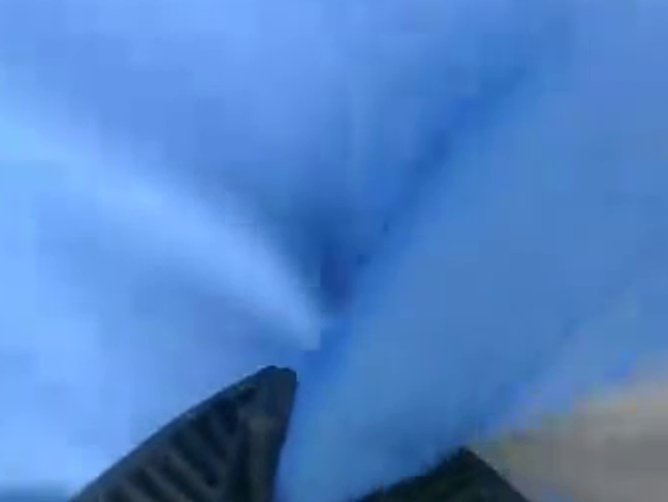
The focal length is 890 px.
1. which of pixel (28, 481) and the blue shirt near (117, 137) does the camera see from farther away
Pixel (28, 481) is further.
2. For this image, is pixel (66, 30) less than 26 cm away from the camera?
Yep
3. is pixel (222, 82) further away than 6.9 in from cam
Nope
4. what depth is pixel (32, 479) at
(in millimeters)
About 144 mm.
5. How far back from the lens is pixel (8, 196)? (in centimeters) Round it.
13 cm, roughly.
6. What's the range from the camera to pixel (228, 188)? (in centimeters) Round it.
Its depth is about 12 cm.
